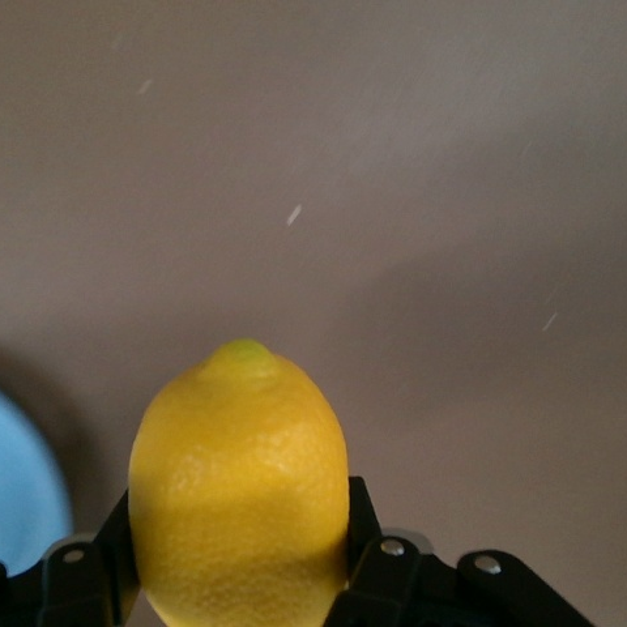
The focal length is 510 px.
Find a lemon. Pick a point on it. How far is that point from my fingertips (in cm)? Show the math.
Where the fingertips would meet: at (246, 499), depth ~ 16.4 cm
Lemon: at (241, 476), depth ~ 10.9 cm
Forward = object depth - fingertip depth = 10.9 - 16.4 = -5.5 cm
Right of the fingertips ~ 0.2 cm
Down from the fingertips ~ -2.5 cm
Total distance = sqrt(forward**2 + right**2 + down**2) = sqrt((-5.5)**2 + 0.2**2 + (-2.5)**2) = 6.0 cm
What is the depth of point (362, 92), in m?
0.267
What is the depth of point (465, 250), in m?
0.284
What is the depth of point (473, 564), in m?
0.106
